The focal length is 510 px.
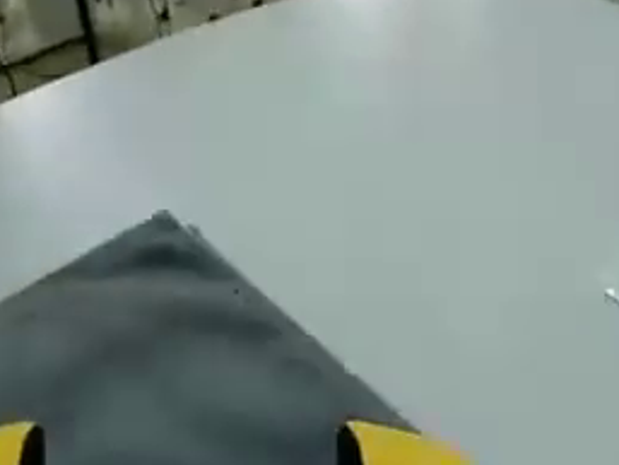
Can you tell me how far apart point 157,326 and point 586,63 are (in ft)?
1.55

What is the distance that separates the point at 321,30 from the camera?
0.49 meters

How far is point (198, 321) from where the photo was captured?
0.22 m

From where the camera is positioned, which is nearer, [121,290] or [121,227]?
[121,290]

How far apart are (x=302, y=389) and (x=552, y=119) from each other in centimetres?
29.4

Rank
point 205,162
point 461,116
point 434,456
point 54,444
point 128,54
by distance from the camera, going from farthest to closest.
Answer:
point 128,54
point 461,116
point 205,162
point 54,444
point 434,456

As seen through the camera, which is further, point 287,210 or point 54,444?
point 287,210

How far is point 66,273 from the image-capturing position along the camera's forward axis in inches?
9.41

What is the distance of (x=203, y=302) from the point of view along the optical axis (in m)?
0.23

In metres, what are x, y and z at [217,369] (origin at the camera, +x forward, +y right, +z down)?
(0.204, -0.036, 0.057)

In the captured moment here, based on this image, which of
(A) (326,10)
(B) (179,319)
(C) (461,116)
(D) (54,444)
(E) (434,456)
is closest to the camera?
(E) (434,456)

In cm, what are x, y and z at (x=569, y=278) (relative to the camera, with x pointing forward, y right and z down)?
(24.6, 14.0, 2.5)

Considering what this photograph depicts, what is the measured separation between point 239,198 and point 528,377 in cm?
18.2

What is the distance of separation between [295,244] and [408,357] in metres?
0.09

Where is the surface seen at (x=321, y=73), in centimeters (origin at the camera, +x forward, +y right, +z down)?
(40.9, 1.4, -13.0)

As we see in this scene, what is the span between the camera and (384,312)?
23.1cm

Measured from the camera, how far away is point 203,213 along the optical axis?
0.28m

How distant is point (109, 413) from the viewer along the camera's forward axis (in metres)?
0.18

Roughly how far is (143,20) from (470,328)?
2.88 meters

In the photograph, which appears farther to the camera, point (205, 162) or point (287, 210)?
point (205, 162)

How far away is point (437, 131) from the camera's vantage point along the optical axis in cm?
34.4

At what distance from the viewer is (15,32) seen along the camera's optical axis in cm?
236.2
